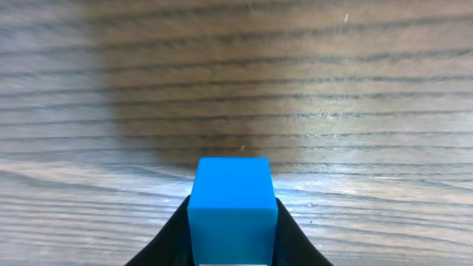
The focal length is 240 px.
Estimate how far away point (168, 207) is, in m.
0.122
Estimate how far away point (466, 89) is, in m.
0.092
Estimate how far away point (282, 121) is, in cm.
9.9
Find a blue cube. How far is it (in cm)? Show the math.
Pixel: (232, 207)
Edge pixels: (188, 211), (277, 211)
Size in the image = 277 − 188 = 89 px
Physical size ≈ 2.6 cm
Distance = focal length × physical size / size in the image = 240 × 2.6 / 89 = 7.0 cm
